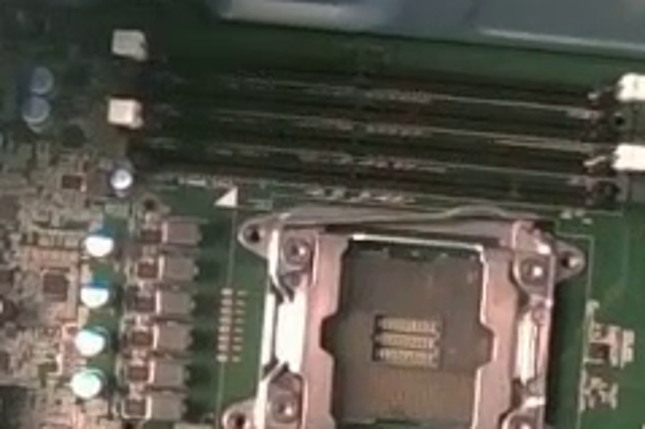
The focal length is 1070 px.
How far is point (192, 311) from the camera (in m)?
0.319
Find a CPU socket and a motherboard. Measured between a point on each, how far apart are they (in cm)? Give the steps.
CPU socket: at (403, 319), depth: about 31.7 cm
Motherboard: at (349, 360), depth: about 31.6 cm
Gap in the image plane: about 2.0 cm
Depth gap = 31.7 - 31.6 = 0.1 cm
Straight-line distance = sqrt(gap in the image plane^2 + depth gap^2) = sqrt(2.0^2 + 0.1^2) = 2.0 cm
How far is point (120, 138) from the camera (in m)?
0.320
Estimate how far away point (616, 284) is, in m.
0.320
